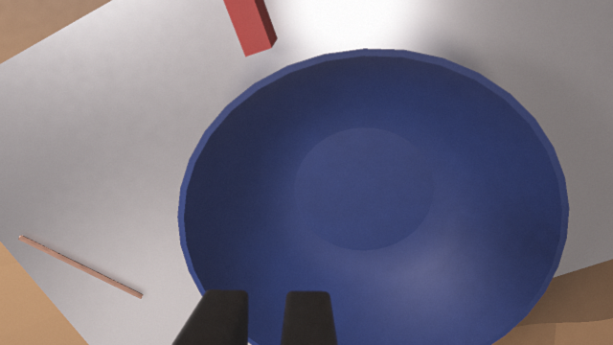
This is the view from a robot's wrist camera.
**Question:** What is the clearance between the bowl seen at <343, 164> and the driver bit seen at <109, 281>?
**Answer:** 85 mm

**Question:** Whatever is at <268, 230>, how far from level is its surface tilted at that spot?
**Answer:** 37°

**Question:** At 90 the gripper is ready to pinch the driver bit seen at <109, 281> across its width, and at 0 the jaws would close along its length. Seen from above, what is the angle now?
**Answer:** 30°

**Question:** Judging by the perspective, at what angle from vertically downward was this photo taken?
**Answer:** 26°

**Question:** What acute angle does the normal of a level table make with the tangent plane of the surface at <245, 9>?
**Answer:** 90°

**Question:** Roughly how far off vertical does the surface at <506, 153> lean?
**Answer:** 38°

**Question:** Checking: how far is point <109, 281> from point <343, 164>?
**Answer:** 169 mm

